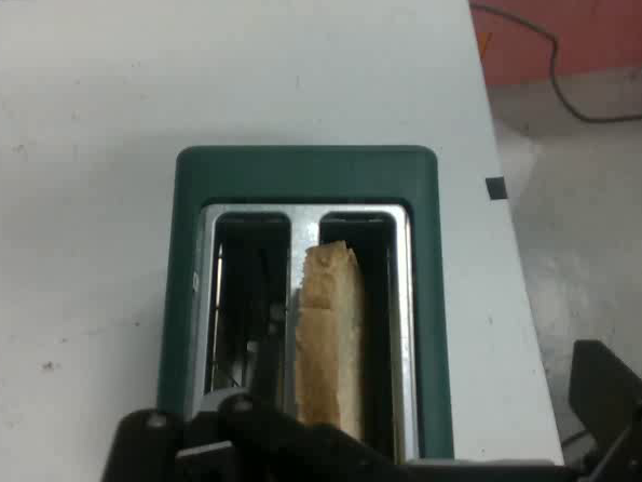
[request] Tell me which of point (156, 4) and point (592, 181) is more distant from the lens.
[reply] point (592, 181)
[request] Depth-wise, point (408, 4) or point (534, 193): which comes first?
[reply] point (408, 4)
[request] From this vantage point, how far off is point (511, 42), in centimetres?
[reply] roughly 108.1 cm
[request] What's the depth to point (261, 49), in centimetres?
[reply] roughly 53.3 cm
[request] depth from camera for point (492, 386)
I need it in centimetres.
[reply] roughly 43.8 cm
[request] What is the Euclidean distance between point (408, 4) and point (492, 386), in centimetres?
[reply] roughly 31.6 cm
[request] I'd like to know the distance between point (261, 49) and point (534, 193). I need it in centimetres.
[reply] roughly 72.5 cm
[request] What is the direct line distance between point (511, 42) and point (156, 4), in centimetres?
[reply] roughly 70.9 cm
